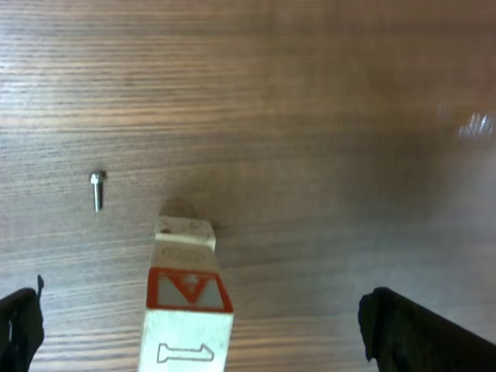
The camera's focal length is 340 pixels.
how far ahead of the gripper tips is the small metal pin along its axis
Reply in plain English.
=> Along the tool axis, the small metal pin sits beyond the tool tip by 9.4 centimetres.
In image terms, is the small metal pin left of the end effector? Yes or no?
=> Yes.
